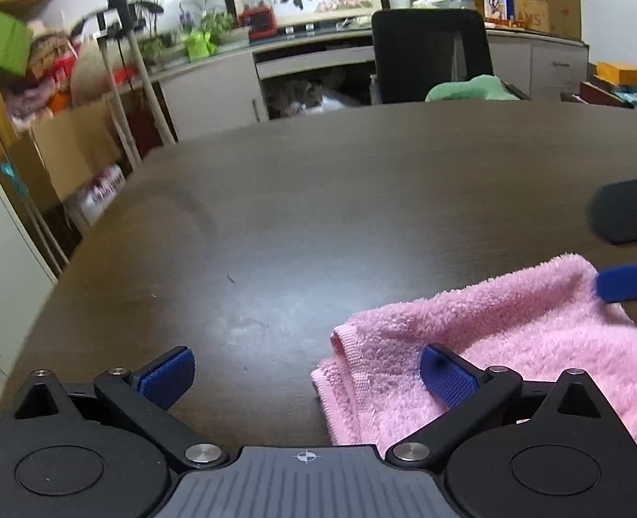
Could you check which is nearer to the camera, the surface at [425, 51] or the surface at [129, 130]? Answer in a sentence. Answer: Checking the surface at [425, 51] against the surface at [129, 130], the one with less depth is the surface at [425, 51].
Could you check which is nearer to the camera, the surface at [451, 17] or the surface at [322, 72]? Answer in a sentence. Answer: Checking the surface at [451, 17] against the surface at [322, 72], the one with less depth is the surface at [451, 17].
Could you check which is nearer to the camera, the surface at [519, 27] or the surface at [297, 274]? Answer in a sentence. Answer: Checking the surface at [519, 27] against the surface at [297, 274], the one with less depth is the surface at [297, 274].
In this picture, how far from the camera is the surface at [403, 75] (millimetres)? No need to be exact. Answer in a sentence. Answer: Judging by eye, the surface at [403, 75] is 1135 mm from the camera.
